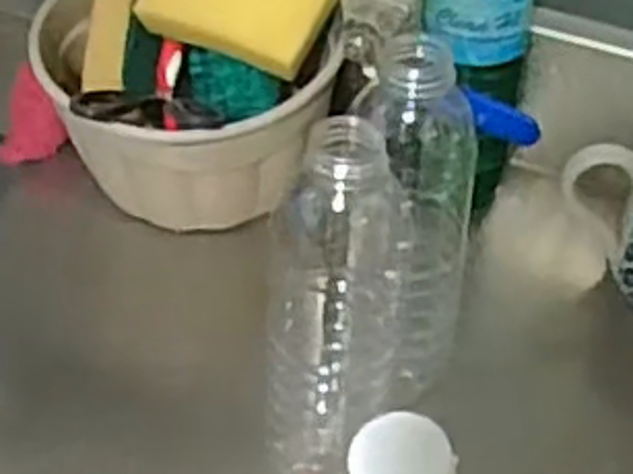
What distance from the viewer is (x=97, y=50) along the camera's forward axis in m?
0.675

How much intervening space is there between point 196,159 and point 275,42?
7.9 cm

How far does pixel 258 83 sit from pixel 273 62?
2.4cm

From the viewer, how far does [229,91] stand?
0.693 metres

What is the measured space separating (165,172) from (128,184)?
2.4 centimetres

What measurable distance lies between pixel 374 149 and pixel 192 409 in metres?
0.283

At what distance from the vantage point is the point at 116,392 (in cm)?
67.3

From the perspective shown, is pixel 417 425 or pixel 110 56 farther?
pixel 110 56

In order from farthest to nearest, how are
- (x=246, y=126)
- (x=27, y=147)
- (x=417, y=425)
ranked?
(x=27, y=147)
(x=246, y=126)
(x=417, y=425)

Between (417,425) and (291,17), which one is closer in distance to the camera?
(417,425)

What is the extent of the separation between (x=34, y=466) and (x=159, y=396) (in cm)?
10.2

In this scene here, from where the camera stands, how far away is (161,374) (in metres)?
0.702

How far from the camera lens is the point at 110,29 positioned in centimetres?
68.1

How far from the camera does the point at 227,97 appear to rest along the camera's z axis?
0.692 m

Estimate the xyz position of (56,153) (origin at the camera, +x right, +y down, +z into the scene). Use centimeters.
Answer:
(-16.4, -5.3, 75.6)

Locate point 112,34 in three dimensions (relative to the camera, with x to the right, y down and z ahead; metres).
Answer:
(-0.116, -0.115, 0.680)

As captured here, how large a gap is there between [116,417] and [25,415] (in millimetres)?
58

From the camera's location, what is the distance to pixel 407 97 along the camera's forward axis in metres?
0.514

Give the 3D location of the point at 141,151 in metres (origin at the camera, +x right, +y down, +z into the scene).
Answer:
(-0.098, -0.048, 0.673)

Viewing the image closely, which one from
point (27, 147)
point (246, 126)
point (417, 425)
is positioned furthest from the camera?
point (27, 147)

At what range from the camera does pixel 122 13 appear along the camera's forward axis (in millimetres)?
687

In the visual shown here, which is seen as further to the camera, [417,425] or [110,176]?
[110,176]

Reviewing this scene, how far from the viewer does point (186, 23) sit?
2.250 feet
